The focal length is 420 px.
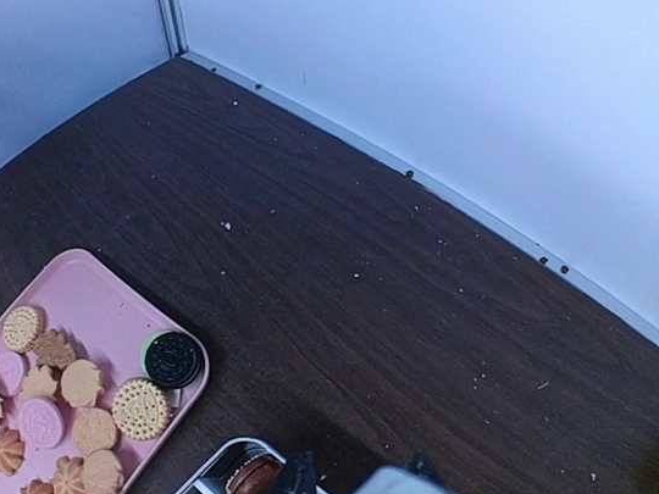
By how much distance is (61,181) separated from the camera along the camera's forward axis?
44.8 centimetres

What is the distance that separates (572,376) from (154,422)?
0.354m

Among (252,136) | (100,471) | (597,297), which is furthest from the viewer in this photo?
(252,136)

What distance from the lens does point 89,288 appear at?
1.174 ft

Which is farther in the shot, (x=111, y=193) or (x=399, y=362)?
(x=111, y=193)

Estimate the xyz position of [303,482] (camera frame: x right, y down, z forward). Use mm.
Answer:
(-6, 52, 82)

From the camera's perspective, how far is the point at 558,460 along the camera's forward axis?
0.272 metres

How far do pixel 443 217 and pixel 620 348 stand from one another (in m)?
0.231

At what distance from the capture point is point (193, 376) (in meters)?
0.296

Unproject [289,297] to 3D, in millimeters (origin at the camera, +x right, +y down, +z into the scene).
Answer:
(-35, 44, 362)

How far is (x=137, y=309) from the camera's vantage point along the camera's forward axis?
347 millimetres

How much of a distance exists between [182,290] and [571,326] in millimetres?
369

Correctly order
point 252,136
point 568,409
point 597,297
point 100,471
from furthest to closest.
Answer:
1. point 252,136
2. point 597,297
3. point 568,409
4. point 100,471

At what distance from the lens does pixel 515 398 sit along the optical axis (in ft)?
1.007

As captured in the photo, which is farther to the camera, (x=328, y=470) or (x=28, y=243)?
(x=28, y=243)

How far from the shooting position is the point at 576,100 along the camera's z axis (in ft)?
0.951

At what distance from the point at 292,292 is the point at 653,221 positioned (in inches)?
13.38

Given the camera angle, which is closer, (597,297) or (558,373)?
(558,373)

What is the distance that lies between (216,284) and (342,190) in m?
0.165

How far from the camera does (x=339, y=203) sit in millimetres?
428

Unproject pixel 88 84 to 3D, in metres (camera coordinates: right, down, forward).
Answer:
(-0.399, -0.265, 0.567)

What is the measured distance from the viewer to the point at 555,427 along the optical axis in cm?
28.9

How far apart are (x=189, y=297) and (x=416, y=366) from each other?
8.17 inches
